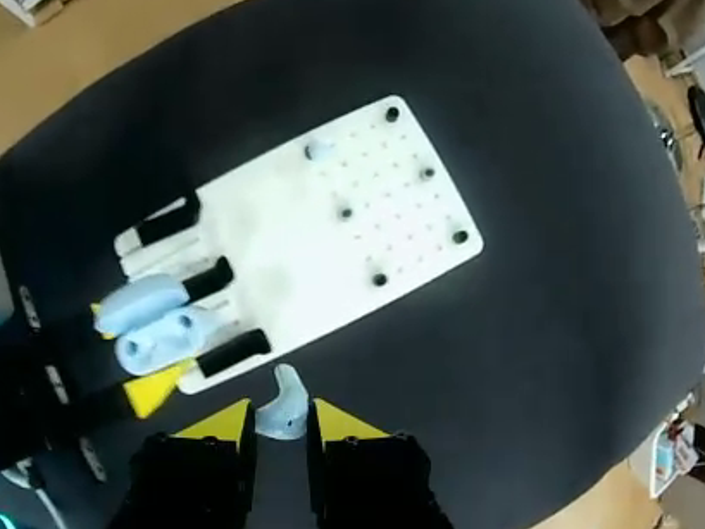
Work out how far the surface at (81, 485) is from the surface at (205, 240). Answer in a sentence. -> The direct distance between the surface at (81, 485) and the surface at (205, 240) works out to 32.3 centimetres.
How far does the camera sit from the surface at (418, 410)? Answer in a sentence. -> The z-distance from the camera to the surface at (418, 410) is 30.6 centimetres.
What's the depth to the surface at (445, 56)? Answer in a sentence. -> The range from the camera to the surface at (445, 56) is 32.5 centimetres.
